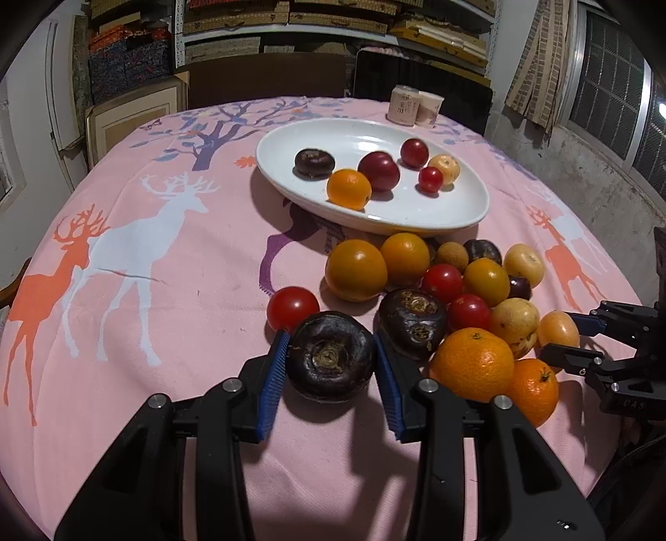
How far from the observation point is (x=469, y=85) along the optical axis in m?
1.106

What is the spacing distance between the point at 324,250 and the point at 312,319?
0.087 metres

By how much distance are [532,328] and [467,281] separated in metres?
0.057

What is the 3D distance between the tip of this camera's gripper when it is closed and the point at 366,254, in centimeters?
5.4

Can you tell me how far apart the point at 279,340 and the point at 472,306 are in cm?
11.3

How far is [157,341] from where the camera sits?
0.123m

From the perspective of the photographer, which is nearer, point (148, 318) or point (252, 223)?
point (148, 318)

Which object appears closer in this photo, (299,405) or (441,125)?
(299,405)

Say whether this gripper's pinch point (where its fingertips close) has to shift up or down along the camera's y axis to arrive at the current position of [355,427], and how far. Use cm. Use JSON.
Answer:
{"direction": "down", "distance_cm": 4.2}

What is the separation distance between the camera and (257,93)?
1.034 m

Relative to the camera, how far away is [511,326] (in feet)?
0.404

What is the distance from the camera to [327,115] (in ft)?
1.483

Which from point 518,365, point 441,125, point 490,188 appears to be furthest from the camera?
point 441,125

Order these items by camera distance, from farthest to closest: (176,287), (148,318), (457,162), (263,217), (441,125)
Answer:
(441,125) → (457,162) → (263,217) → (176,287) → (148,318)

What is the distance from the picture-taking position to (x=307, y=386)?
10.1 centimetres

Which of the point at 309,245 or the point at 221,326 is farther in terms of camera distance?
the point at 309,245

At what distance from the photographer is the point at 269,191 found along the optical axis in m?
0.239

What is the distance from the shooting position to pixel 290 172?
250mm

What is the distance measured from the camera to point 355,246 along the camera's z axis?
0.151 metres

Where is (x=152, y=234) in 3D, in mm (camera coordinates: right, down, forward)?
(-153, -35, 181)

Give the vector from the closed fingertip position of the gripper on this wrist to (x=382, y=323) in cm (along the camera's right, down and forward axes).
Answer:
(3.0, -0.7, 1.0)

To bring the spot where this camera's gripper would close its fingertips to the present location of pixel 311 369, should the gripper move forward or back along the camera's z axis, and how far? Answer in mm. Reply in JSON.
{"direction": "back", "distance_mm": 27}

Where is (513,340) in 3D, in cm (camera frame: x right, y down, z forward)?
(11.1, 4.0, 12.1)

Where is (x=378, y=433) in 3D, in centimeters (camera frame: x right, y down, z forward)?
(2.5, 8.0, 11.0)

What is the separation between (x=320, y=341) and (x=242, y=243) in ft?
0.371

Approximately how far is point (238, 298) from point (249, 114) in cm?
47.2

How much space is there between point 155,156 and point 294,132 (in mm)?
221
